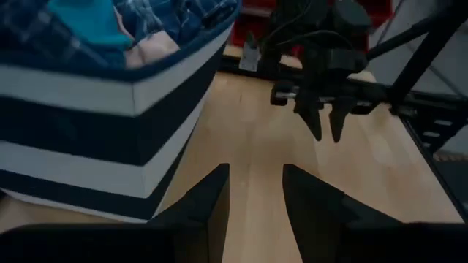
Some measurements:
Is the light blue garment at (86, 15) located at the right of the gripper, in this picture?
No.
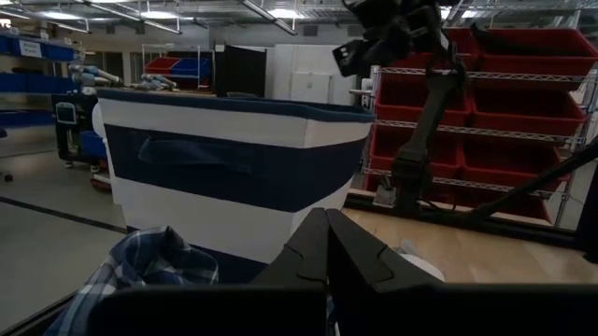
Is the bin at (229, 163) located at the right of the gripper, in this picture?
No.
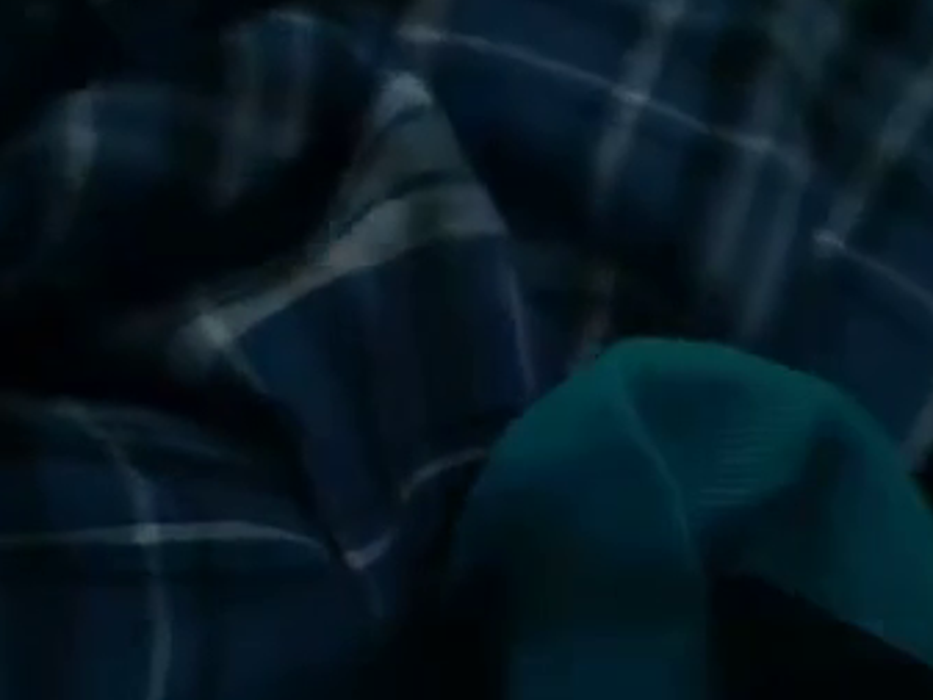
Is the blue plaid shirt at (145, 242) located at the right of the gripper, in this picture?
No.
